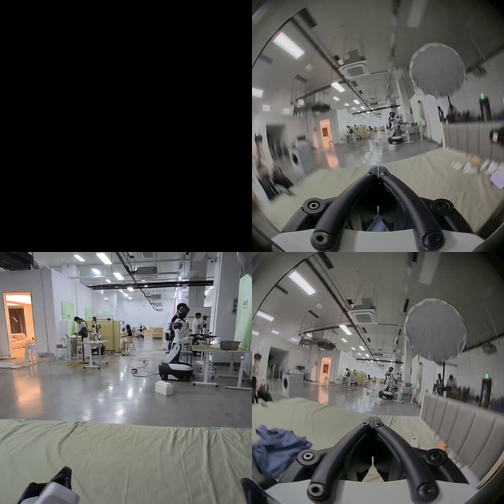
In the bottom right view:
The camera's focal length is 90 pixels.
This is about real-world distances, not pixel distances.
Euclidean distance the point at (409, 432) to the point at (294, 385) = 3.06 meters.
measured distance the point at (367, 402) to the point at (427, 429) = 2.57 meters.
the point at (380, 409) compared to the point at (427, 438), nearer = The point at (427, 438).
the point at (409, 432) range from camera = 0.68 meters.
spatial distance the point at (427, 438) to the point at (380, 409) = 1.96 meters.
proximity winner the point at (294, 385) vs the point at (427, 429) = The point at (427, 429).
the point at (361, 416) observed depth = 0.98 meters.
